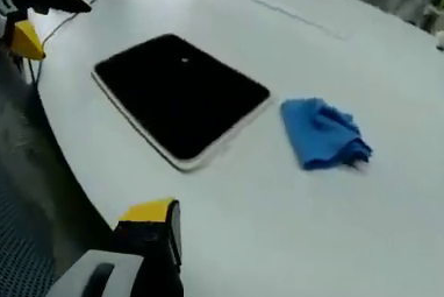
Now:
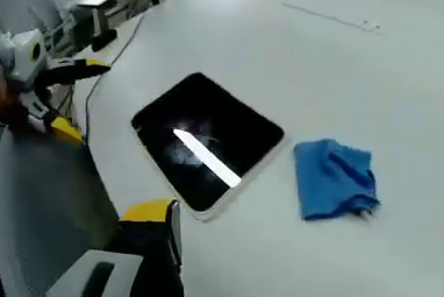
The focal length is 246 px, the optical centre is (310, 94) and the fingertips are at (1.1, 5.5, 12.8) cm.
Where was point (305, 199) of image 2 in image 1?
[299, 147]
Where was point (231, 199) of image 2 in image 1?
[219, 150]
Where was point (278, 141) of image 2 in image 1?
[263, 100]
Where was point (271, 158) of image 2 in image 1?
[257, 115]
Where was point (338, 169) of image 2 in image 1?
[330, 121]
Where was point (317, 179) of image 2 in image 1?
[310, 131]
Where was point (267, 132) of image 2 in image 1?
[251, 91]
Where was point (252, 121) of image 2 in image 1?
[235, 81]
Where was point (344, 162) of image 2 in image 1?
[335, 115]
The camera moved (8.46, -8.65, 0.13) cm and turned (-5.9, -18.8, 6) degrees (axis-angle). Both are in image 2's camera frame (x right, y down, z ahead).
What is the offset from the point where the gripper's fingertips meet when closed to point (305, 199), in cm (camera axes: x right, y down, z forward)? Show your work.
Match in image 1: (299, 147)
Lens distortion: small
Corrected for the turn = (299, 147) rotated by (5.9, 18.8, -6) degrees = (386, 119)
Parallax in x = 386 − 305 = 81 px
Pixels from centre = 386 − 310 = 76 px
Depth = (focal length × move right − pixels from centre × move ahead) / parallax = (246 × 8.46 − 76 × 0.13) / 81 = (2081.16 − 9.88) / 81 = 2071.28 / 81 = 25.6 cm
Right of the camera ≈ -0.6 cm
Down from the camera ≈ 11.8 cm
From the fingertips = (right, down, depth) − fingertips = (-0.6, 11.8, 25.6) − (1.1, 5.5, 12.8) = (-1.7, 6.3, 12.8) cm
Between the fingers? no
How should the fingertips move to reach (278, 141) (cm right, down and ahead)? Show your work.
Match in image 1: (263, 100)
Lens distortion: small
Corrected for the turn = (263, 100) rotated by (5.9, 18.8, -6) degrees = (344, 75)
Parallax in x = 344 − 278 = 66 px
Pixels from centre = 344 − 310 = 34 px
Depth = (focal length × move right − pixels from centre × move ahead) / parallax = (246 × 8.46 − 34 × 0.13) / 66 = (2081.16 − 4.42) / 66 = 2076.74 / 66 = 31.5 cm
Right of the camera ≈ -4.2 cm
Down from the camera ≈ 6.2 cm
From the fingertips = (right, down, depth) − fingertips = (-4.2, 6.2, 31.5) − (1.1, 5.5, 12.8) = (-5.3, 0.7, 18.7) cm
Between the fingers? no
